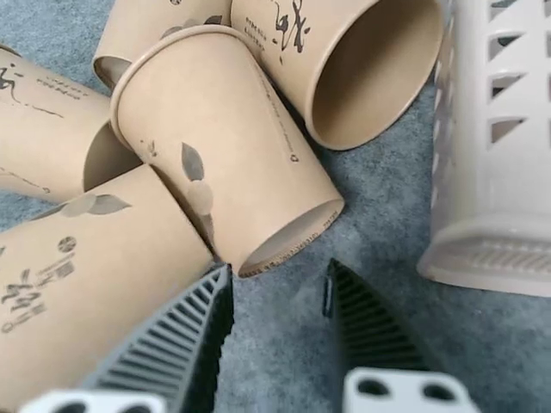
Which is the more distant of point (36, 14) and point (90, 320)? point (36, 14)
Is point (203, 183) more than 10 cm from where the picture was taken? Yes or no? yes
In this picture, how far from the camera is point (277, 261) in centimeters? 17.2
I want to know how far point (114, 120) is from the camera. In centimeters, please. 16.0
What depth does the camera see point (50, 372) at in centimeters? 12.0
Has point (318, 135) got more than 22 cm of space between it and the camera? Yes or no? no
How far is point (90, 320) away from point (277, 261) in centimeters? 7.7
